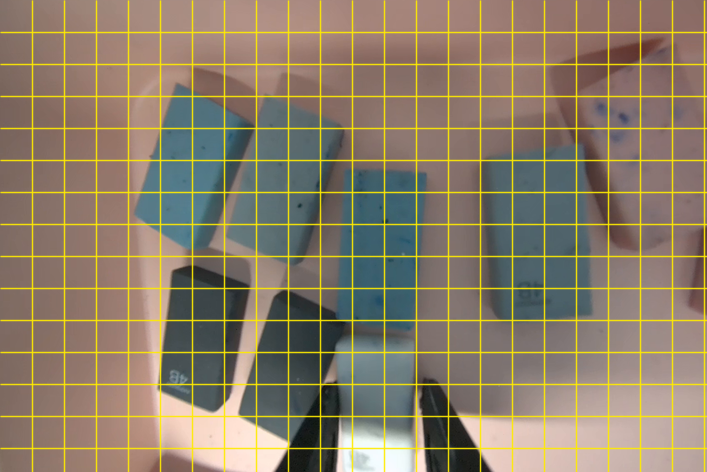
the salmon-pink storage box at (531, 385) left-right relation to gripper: right
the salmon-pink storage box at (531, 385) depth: 97 mm
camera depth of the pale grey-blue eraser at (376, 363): 90 mm
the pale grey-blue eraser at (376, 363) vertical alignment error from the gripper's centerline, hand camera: up: 13 mm
